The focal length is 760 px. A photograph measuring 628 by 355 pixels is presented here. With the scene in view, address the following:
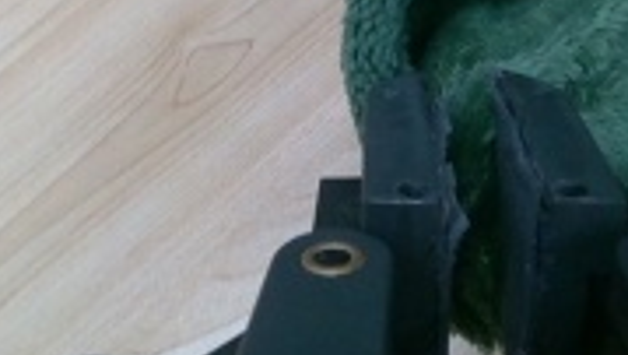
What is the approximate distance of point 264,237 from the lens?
0.732ft

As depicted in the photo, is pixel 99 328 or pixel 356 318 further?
pixel 99 328

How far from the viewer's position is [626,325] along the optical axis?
6.7cm

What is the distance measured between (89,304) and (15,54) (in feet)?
0.29

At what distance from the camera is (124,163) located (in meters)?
0.24

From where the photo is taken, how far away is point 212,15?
0.25 metres

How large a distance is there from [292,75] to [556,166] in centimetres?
16.6

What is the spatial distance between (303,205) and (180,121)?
48 mm

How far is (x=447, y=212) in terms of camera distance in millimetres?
83

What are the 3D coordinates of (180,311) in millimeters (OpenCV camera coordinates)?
(-36, 36, 221)

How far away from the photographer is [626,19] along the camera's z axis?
0.10m

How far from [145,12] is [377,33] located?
176 mm

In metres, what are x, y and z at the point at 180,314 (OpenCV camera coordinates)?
(-0.036, 0.037, 0.220)

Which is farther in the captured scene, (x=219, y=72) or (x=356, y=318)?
(x=219, y=72)

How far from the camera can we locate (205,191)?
0.756 ft

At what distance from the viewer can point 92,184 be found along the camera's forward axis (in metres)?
0.24

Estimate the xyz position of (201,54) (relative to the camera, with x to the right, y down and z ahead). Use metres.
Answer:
(-0.035, -0.040, 0.245)

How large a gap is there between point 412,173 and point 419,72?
0.068 feet

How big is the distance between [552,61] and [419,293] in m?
0.04

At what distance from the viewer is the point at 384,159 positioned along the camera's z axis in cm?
8.2
